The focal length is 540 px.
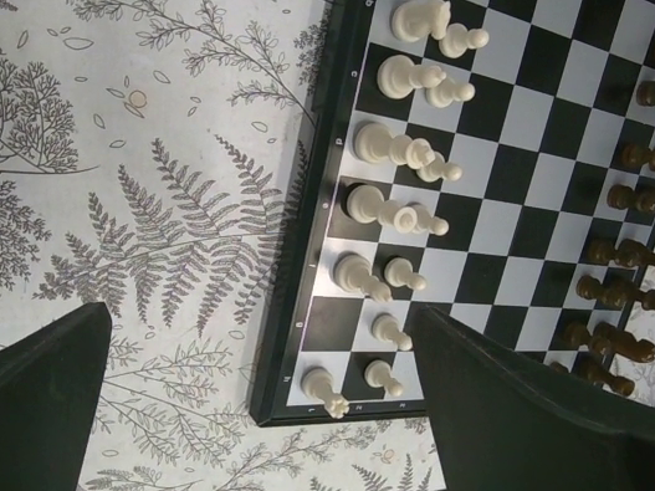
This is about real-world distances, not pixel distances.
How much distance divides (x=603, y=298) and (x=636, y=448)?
326mm

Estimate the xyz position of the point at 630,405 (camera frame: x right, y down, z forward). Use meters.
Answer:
(0.046, 0.025, 0.086)

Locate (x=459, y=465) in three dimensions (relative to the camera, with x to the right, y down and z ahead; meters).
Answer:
(0.028, 0.047, 0.117)

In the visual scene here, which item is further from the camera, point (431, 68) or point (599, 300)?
point (599, 300)

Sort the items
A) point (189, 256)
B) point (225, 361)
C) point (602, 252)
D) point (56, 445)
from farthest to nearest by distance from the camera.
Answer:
point (602, 252)
point (225, 361)
point (189, 256)
point (56, 445)

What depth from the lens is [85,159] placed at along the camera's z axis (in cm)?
22.2

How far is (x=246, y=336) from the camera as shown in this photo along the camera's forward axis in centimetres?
28.5

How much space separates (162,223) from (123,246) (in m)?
0.02

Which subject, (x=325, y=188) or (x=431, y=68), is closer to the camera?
(x=431, y=68)

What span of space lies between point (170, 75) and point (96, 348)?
0.14 meters

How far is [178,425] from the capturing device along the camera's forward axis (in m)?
0.28

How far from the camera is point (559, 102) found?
319mm

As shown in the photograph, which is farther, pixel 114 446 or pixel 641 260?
pixel 641 260

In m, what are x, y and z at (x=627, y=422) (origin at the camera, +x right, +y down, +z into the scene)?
(0.040, 0.024, 0.075)

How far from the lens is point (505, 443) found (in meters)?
0.10

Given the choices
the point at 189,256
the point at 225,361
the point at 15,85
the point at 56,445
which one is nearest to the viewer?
the point at 56,445

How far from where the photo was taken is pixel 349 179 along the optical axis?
0.879ft

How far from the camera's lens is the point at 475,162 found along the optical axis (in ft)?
0.99

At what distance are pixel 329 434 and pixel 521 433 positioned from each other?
10.15 inches

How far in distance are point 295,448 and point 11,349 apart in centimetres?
24.9

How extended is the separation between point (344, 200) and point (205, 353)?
10.7cm

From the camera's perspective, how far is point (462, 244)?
1.032ft

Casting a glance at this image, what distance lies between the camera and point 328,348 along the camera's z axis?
291mm
